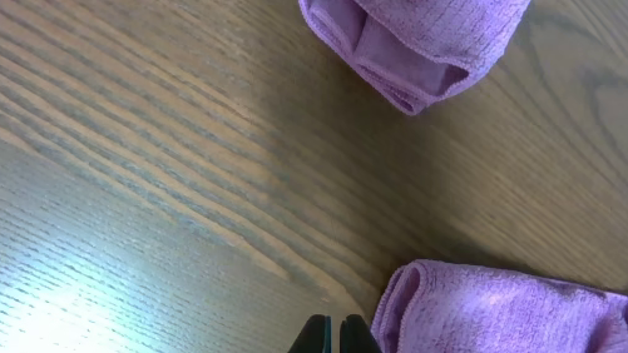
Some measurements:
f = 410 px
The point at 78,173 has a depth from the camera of 8.9 inches.
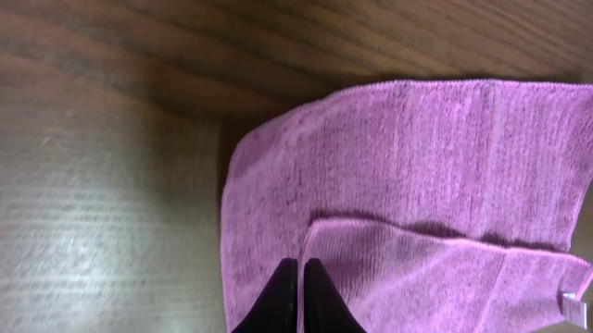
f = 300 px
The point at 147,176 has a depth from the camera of 5.1 inches.
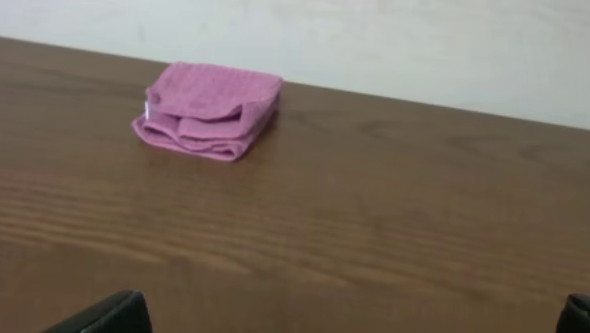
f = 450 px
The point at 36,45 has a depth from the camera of 24.8 inches.
